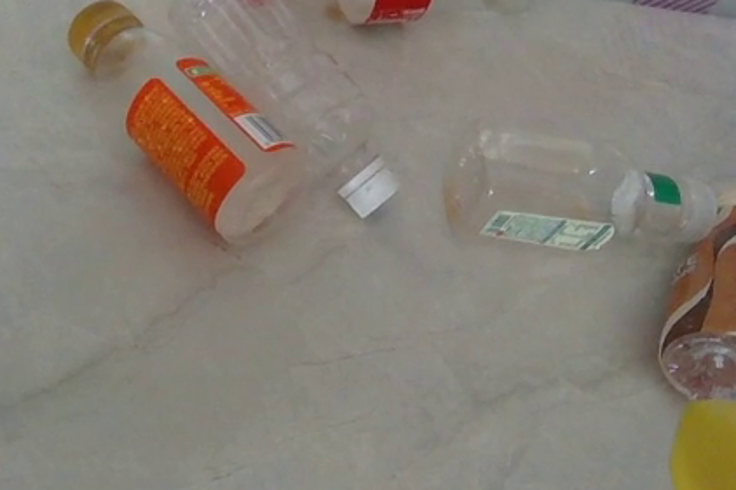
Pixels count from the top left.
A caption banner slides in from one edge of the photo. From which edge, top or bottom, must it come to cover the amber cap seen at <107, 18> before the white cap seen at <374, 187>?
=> Top.
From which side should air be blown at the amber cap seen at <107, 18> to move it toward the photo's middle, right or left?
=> Left.
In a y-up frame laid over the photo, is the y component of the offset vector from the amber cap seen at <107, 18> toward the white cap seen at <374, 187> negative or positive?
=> Negative.
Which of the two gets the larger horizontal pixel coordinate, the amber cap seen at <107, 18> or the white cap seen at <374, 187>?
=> The white cap.
